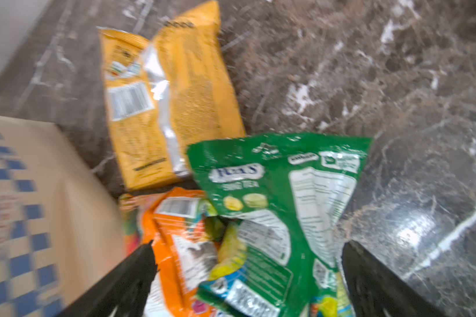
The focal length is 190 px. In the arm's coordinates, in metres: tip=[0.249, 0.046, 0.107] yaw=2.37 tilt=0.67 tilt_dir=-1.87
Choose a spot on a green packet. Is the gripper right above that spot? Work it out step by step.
Green packet: at (276, 182)
Spot straight below the gripper: (275, 223)
Gap right in the image ≈ 0.003 m
Gap up in the image ≈ 0.028 m
Image right, in the arm's axes = (cos(yaw), sin(yaw)) = (cos(2.37), sin(2.37)) = (-0.717, 0.697)
Image up, in the arm's axes = (-sin(yaw), cos(yaw)) = (-0.697, -0.717)
Move = gap right × image right + gap up × image up = 0.003 × (-0.717, 0.697) + 0.028 × (-0.697, -0.717) = (-0.022, -0.018) m
Target = tip + move = (0.249, 0.046) + (-0.022, -0.018) = (0.227, 0.028) m
Length of the move = √((-0.022)² + (-0.018)²) = 0.028 m
Lined up (within 0.02 m)? 0.028 ≥ 0.02, so no
